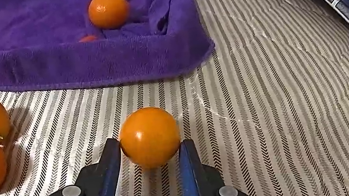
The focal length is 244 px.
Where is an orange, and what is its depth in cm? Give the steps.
Position in the image: (150, 138)
Edge pixels: (128, 115), (172, 157)
Apparent span = sqrt((172 - 128)^2 + (157 - 115)^2) = 61 px
Physical span: about 2.9 cm
Depth = focal length * physical span / apparent span = 244 * 2.9 / 61 = 11.6 cm
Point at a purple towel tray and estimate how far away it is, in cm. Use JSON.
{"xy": [50, 69], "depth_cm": 18.2}
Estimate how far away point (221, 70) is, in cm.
19.1
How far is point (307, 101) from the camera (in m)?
0.158
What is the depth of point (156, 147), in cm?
10.6
